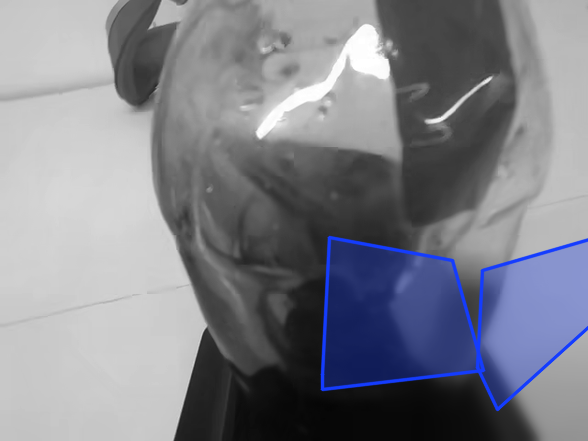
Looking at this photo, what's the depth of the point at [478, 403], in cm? 6.1
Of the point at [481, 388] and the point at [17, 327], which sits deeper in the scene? point at [17, 327]
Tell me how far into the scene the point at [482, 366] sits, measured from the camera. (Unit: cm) 7.0
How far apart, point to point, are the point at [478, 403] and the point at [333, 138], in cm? 19.3
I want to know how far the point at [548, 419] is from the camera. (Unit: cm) 10.9
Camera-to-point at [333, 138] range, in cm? 23.4
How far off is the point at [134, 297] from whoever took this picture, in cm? 17.1
